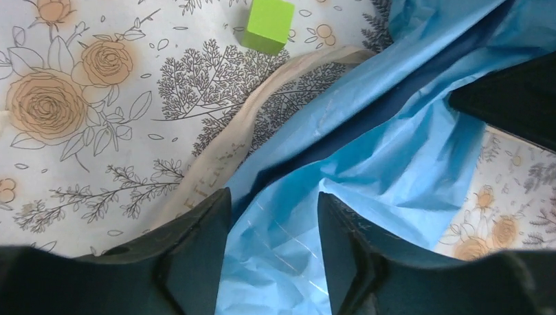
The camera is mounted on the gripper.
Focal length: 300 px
The spot at [294, 44] is how far from the camera? Report lengths in cm. It's roughly 20.3 cm from the lens.
Range to the spot at [121, 209]? Report lengths in cm. Depth: 17.6 cm.
What's the distance to the spot at [236, 45] from the camera position? Report lengths in cm. Around 19.3 cm.
i need the depth for the spot at [365, 19]
Report lengths in cm. Maybe 21.7 cm.
